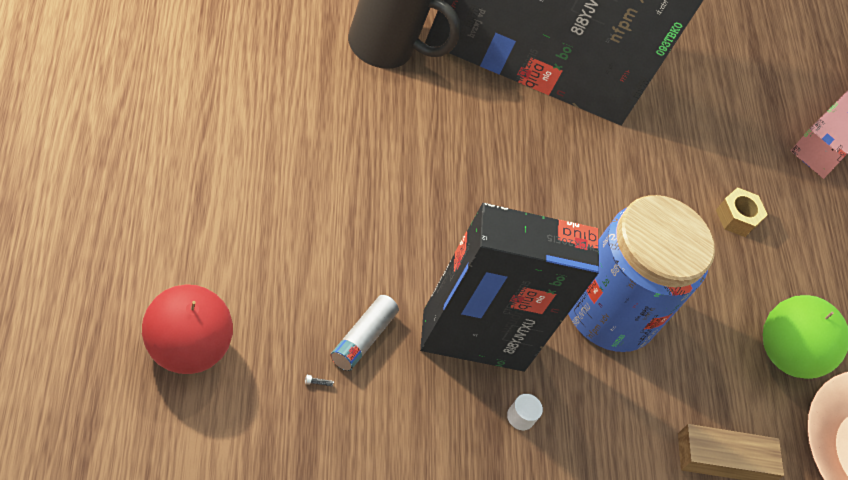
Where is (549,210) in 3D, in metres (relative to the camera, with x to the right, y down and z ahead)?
(0.116, -0.027, 1.127)

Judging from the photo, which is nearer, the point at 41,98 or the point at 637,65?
the point at 41,98

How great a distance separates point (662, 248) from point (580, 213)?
17.0 centimetres

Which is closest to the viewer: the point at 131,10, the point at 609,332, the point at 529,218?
the point at 529,218

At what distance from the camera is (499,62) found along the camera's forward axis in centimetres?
118.9

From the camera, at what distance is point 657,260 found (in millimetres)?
966

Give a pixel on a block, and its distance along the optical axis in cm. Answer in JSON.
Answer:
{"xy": [729, 453], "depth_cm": 101.3}

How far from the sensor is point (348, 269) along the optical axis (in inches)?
40.64

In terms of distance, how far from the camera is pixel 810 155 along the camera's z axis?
4.074ft

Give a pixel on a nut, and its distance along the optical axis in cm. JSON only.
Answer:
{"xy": [746, 206], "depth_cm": 118.5}

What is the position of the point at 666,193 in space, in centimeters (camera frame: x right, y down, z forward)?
(23.5, -4.5, 117.8)

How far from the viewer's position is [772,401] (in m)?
1.08

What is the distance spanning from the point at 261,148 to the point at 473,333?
0.26 metres

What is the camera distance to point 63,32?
1.09 m

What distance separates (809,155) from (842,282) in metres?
0.14

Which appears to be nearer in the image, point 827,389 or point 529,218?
point 529,218

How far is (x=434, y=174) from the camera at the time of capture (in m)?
1.11

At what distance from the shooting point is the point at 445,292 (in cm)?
95.9

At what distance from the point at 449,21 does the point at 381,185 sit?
165mm
